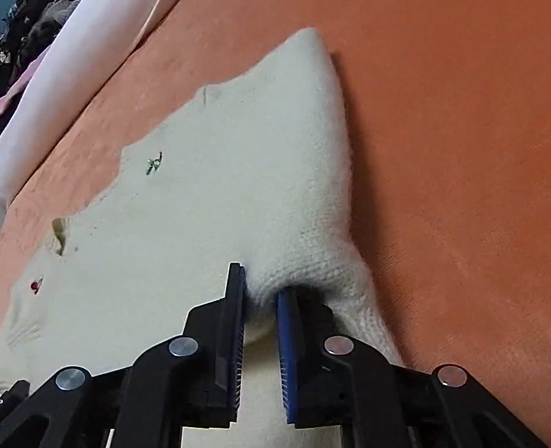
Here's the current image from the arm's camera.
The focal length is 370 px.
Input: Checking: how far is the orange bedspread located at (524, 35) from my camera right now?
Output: I'd say 12.4 centimeters.
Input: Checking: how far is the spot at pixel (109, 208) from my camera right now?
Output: I'd say 28.7 centimeters.
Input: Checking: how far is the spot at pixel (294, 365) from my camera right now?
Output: I'd say 7.7 centimeters.
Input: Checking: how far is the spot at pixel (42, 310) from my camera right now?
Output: I'd say 30.0 centimeters.
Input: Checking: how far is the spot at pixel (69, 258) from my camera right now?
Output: I'd say 30.3 centimeters.
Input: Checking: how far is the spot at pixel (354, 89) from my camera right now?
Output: I'd say 18.2 centimeters.
